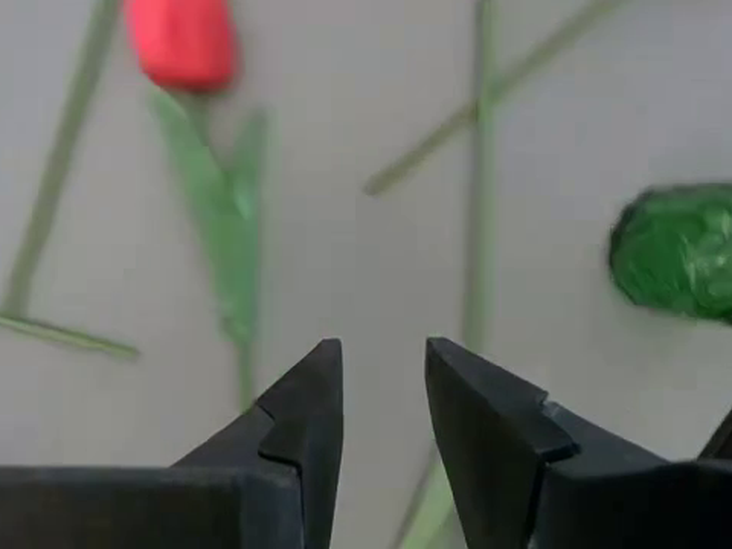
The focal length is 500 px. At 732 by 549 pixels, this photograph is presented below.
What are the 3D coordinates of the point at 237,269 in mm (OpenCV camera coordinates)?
(-58, -2, 219)

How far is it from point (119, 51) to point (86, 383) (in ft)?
0.479

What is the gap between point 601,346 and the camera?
0.877 ft

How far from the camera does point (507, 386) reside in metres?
0.080

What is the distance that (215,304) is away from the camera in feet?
0.730

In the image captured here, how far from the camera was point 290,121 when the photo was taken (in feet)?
0.714

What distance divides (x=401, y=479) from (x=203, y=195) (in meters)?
0.172

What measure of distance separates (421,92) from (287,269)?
10.2 centimetres

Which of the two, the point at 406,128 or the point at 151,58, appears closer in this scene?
the point at 151,58

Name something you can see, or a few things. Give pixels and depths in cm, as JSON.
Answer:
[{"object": "red tulip", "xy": [183, 43], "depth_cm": 18.3}]

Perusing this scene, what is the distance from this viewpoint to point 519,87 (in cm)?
23.7

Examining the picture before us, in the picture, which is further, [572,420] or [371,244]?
[371,244]

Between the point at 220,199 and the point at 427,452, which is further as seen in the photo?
the point at 427,452

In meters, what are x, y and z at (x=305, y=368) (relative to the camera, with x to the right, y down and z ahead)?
(-0.011, 0.016, 0.085)

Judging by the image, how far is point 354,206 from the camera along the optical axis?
0.751ft

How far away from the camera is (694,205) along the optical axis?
22.8 cm

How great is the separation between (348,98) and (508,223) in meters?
0.097

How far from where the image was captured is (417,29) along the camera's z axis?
0.731ft
